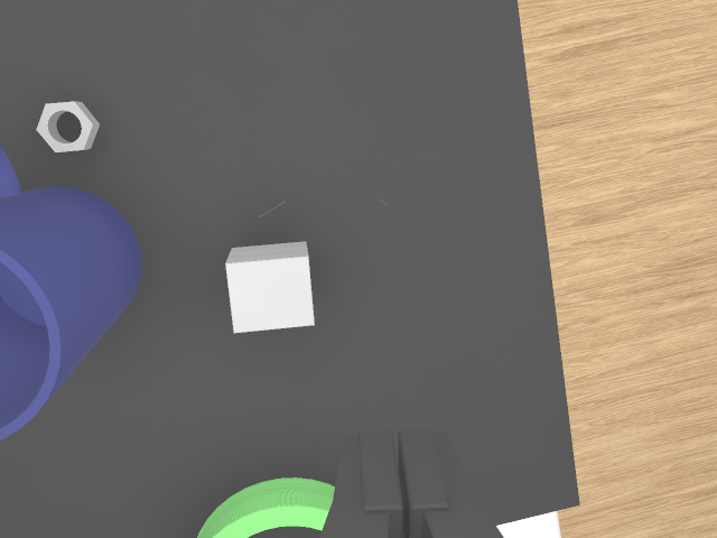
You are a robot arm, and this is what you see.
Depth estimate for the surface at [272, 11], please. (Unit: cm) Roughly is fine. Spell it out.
Twenty-seven centimetres
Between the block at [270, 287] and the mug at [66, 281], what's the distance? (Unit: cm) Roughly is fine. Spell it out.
Eight centimetres
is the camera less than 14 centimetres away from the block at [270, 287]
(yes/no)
No
